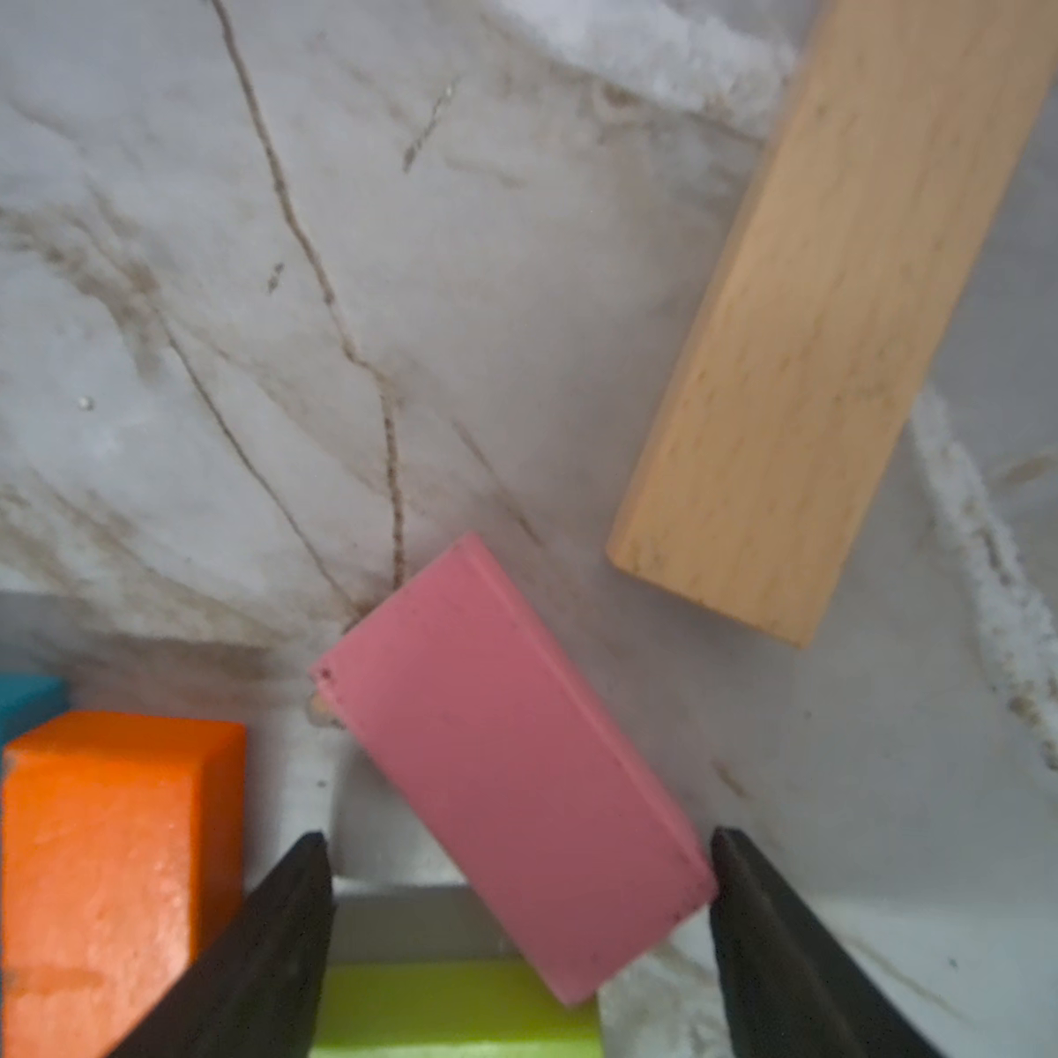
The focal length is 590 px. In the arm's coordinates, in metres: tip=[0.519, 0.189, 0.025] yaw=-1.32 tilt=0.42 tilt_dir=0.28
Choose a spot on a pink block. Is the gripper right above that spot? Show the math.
Pink block: pixel (515, 786)
Spot straight below the gripper: (527, 864)
Gap right in the picture ≈ -0.002 m
Gap up in the picture ≈ 0.017 m
Picture right, in the arm's axes = (cos(yaw), sin(yaw)) = (cos(-1.32), sin(-1.32)) = (0.248, -0.969)
Picture up, in the arm's axes = (-sin(yaw), cos(yaw)) = (0.969, 0.248)
Move = gap right · picture right + gap up · picture up = -0.002 · (0.248, -0.969) + 0.017 · (0.969, 0.248) = (0.016, 0.006) m
New position = tip + move = (0.519, 0.189) + (0.016, 0.006) = (0.535, 0.195) m
Distance to move = √(0.016² + 0.006²) = 0.017 m
Lined up (within 0.02 m)? 0.017 < 0.02, so yes
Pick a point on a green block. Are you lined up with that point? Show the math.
Green block: pixel (449, 1009)
Spot straight below the gripper: (527, 864)
Gap right in the picture ≈ -0.012 m
Gap up in the picture ≈ -0.019 m
Picture right, in the arm's axes = (cos(yaw), sin(yaw)) = (cos(-1.32), sin(-1.32)) = (0.248, -0.969)
Picture up, in the arm's axes = (-sin(yaw), cos(yaw)) = (0.969, 0.248)
Move = gap right · picture right + gap up · picture up = -0.012 · (0.248, -0.969) + (-0.019) · (0.969, 0.248) = (-0.021, 0.007) m
New position = tip + move = (0.519, 0.189) + (-0.021, 0.007) = (0.498, 0.196) m
Distance to move = √((-0.021)² + 0.007²) = 0.022 m
Lined up (within 0.02 m)? 0.022 ≥ 0.02, so no
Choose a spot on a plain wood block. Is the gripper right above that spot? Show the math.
Plain wood block: pixel (834, 321)
Spot straight below the gripper: (527, 864)
Gap right in the picture ≈ 0.039 m
Gap up in the picture ≈ 0.077 m
Picture right, in the arm's axes = (cos(yaw), sin(yaw)) = (cos(-1.32), sin(-1.32)) = (0.248, -0.969)
Picture up, in the arm's axes = (-sin(yaw), cos(yaw)) = (0.969, 0.248)
Move = gap right · picture right + gap up · picture up = 0.039 · (0.248, -0.969) + 0.077 · (0.969, 0.248) = (0.084, -0.019) m
New position = tip + move = (0.519, 0.189) + (0.084, -0.019) = (0.603, 0.170) m
Distance to move = √(0.084² + (-0.019)²) = 0.086 m
Lined up (within 0.02 m)? 0.086 ≥ 0.02, so no
